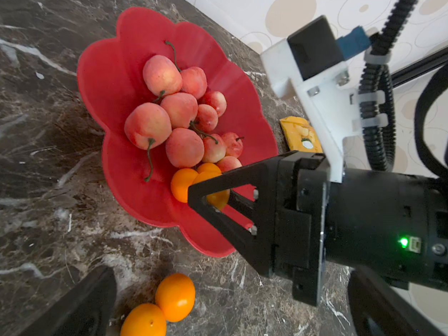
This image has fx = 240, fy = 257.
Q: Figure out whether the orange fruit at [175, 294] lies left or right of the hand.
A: left
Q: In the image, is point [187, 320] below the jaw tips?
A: yes
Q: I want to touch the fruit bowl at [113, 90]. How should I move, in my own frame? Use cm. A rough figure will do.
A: left 11, up 3, forward 16
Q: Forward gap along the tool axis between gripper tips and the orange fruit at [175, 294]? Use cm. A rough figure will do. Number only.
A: 6
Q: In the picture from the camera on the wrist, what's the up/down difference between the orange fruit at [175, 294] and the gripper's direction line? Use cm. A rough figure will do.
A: down 11
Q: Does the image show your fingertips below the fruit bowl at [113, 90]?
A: yes
